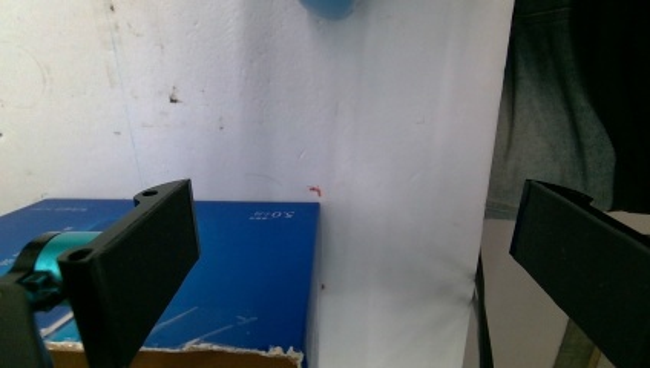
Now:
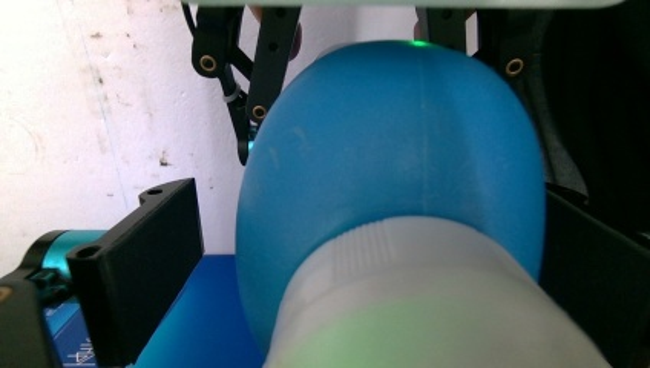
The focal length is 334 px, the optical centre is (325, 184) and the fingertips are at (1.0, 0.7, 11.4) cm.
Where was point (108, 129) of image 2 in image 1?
[117, 61]
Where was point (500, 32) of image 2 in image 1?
out of view
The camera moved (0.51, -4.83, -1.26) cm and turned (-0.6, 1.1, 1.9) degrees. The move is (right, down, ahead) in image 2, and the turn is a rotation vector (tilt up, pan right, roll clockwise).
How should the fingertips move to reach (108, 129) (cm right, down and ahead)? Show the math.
In image 1: (117, 61)
Lens distortion: small
With the camera's turn undone = (117, 61) rotated by (0.6, -1.1, -1.9) degrees = (103, 63)
Shift in y = 63 - 129 = -66 px
Pixels from centre = 63 - 184 = -121 px
Depth = (focal length * move down - pixels from centre * move ahead) / shift = (334 * (-4.83) - (-121) * (-1.26)) / (-66) = (-1613.22 - 152.46) / (-66) = -1765.68 / (-66) = 26.8 cm
Right of the camera ≈ -17.6 cm
Down from the camera ≈ -4.4 cm
Offset = (right, down, depth) - fingertips = (-17.6, -4.4, 26.8) - (1.0, 0.7, 11.4) = (-18.6, -5.1, 15.4) cm
Between the fingers? no
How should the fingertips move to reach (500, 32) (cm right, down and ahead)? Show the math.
In image 1: out of view, so can't triangulate
Depth by eye ≈ 10.4 cm
Right of the camera = (x - centre x) * depth / focal length = (500 - 325) * 10.4 / 334 = 5.4 cm
Down from the camera = (y - centre y) * depth / focal length = (32 - 184) * 10.4 / 334 = -4.7 cm
Offset = (right, down, depth) - fingertips = (5.4, -4.7, 10.4) - (1.0, 0.7, 11.4) = (4.4, -5.4, -1.0) cm
Between the fingers? no
